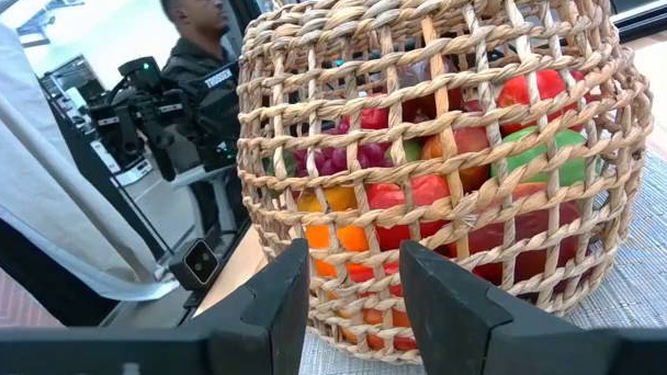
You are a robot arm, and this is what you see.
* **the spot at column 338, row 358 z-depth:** 0.263 m.
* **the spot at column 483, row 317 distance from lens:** 0.061 m.
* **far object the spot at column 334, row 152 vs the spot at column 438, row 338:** The spot at column 334, row 152.
